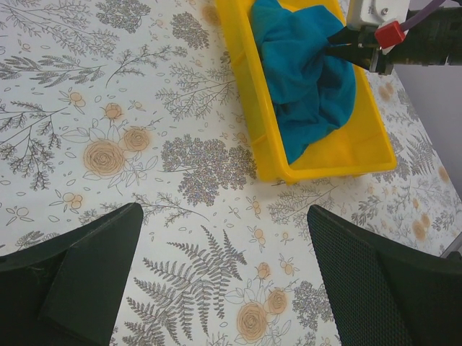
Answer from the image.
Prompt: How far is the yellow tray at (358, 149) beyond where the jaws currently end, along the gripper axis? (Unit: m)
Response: 0.265m

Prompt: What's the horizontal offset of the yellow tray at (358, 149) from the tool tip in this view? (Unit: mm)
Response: right: 229mm

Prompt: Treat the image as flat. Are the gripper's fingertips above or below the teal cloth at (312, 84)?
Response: below

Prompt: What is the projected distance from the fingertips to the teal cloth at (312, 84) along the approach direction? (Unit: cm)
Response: 26.3cm

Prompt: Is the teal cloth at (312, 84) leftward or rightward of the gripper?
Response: right

